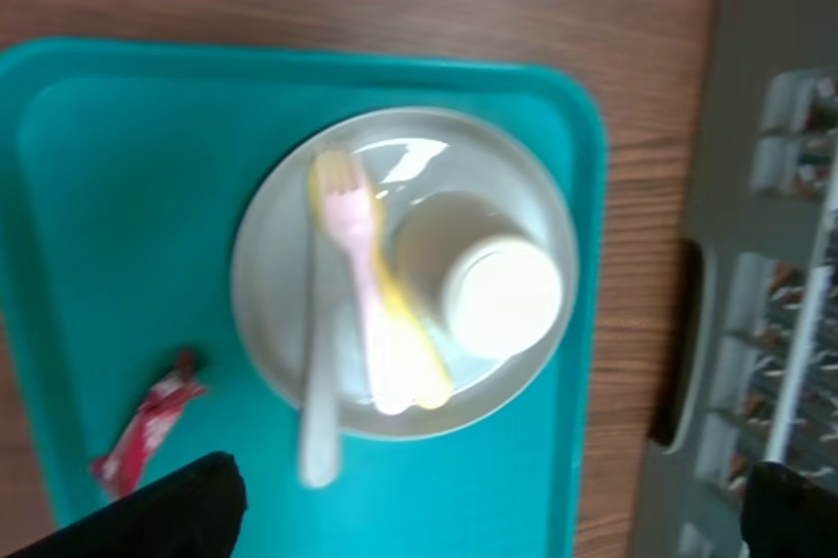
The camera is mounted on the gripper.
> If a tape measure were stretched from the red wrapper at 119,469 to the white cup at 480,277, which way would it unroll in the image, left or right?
Right.
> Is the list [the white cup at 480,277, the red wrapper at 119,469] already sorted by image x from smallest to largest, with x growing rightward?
No.
